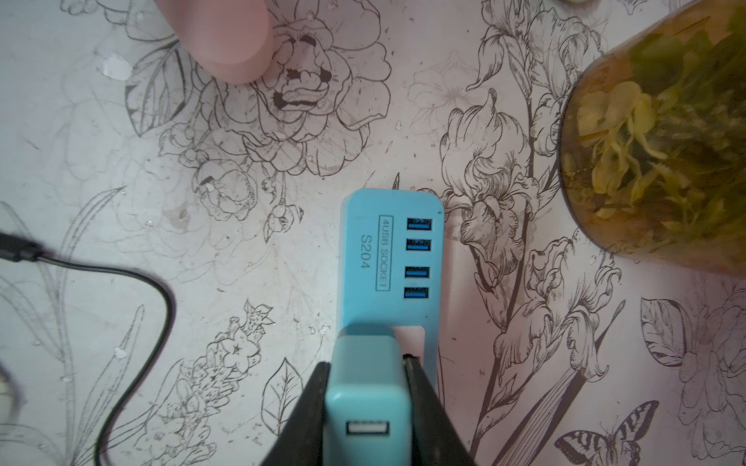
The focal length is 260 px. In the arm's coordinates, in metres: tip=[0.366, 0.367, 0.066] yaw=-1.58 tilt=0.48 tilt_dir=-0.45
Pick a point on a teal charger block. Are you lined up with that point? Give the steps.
Teal charger block: pixel (366, 402)
Spot straight below the gripper: (368, 377)
Error right in the image ≈ -0.005 m
Error up in the image ≈ 0.007 m (as if seen from straight overhead; perspective puts the point's pixel below the landing spot)
Image right, in the arm's axes = (cos(yaw), sin(yaw)) = (cos(-1.58), sin(-1.58)) = (-0.009, -1.000)
Image up, in the arm's axes = (-sin(yaw), cos(yaw)) = (1.000, -0.009)
Move = error right × image right + error up × image up = -0.005 × (-0.009, -1.000) + 0.007 × (1.000, -0.009) = (0.007, 0.005) m
Target = tip + move = (0.366, 0.367) + (0.007, 0.005) = (0.373, 0.372) m
Distance to move = √(0.007² + 0.005²) = 0.009 m
Lined up (within 0.02 m)? 0.009 < 0.02, so yes
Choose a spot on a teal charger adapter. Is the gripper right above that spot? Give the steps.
Teal charger adapter: pixel (392, 222)
Spot straight below the gripper: (368, 377)
Error right in the image ≈ 0.016 m
Error up in the image ≈ 0.052 m
Image right, in the arm's axes = (cos(yaw), sin(yaw)) = (cos(-1.58), sin(-1.58)) = (-0.009, -1.000)
Image up, in the arm's axes = (-sin(yaw), cos(yaw)) = (1.000, -0.009)
Move = error right × image right + error up × image up = 0.016 × (-0.009, -1.000) + 0.052 × (1.000, -0.009) = (0.052, -0.016) m
Target = tip + move = (0.366, 0.367) + (0.052, -0.016) = (0.418, 0.351) m
Distance to move = √(0.052² + (-0.016)²) = 0.054 m
Lined up (within 0.02 m)? 0.054 ≥ 0.02, so no
